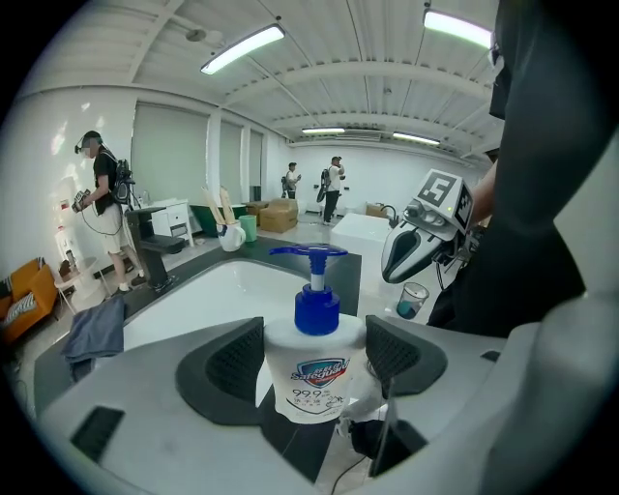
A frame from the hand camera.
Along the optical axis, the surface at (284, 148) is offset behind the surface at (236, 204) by 0.86 m.
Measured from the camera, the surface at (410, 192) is 3.45 m away.
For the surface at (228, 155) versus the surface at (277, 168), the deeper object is the surface at (277, 168).
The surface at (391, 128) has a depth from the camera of 2.65 m.
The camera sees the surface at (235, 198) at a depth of 3.50 m.
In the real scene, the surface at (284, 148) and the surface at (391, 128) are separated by 3.38 m, point to point.
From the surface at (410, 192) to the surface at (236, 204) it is 4.75 m.
